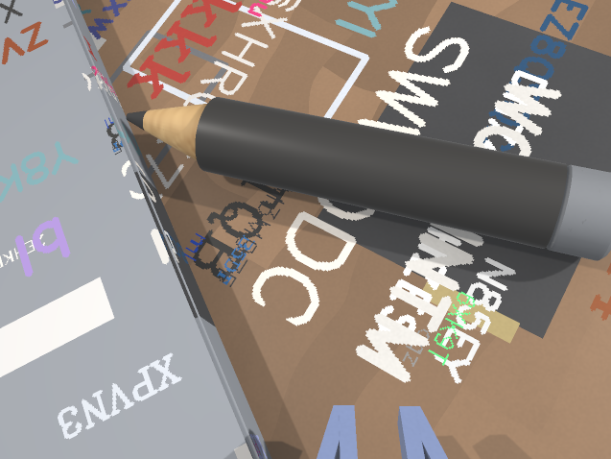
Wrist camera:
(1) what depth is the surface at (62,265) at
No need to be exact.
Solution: 5 inches
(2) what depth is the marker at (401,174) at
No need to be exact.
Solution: 5 inches
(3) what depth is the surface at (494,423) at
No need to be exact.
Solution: 5 inches
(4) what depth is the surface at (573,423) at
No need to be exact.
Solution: 5 inches
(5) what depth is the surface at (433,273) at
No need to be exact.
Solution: 5 inches
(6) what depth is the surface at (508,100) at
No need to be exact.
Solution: 6 inches
